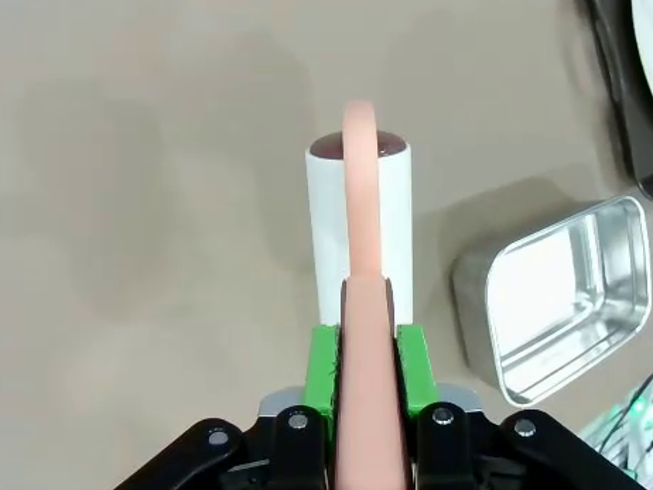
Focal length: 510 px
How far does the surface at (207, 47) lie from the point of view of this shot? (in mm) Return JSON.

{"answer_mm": 297}

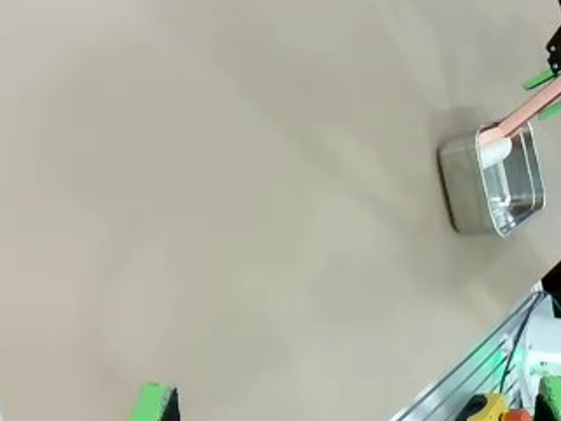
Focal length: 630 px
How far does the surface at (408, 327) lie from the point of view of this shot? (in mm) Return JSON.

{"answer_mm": 601}

